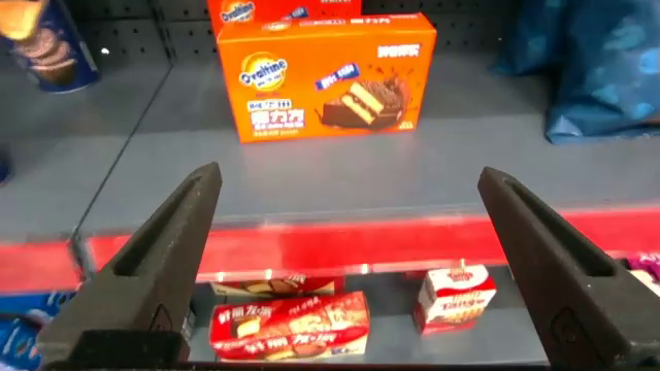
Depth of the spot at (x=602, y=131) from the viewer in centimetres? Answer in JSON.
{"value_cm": 30.2}

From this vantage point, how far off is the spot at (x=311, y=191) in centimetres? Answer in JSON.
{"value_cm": 27.3}

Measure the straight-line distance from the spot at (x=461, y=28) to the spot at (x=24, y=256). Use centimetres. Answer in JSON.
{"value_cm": 50.8}

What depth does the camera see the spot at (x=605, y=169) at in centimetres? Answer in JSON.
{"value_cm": 28.2}

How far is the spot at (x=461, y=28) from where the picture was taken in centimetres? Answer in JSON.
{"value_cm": 43.1}

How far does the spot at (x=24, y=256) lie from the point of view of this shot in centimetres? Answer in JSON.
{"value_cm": 25.2}

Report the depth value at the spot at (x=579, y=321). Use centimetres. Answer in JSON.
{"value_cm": 7.4}

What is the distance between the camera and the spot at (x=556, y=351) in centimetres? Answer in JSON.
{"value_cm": 8.2}

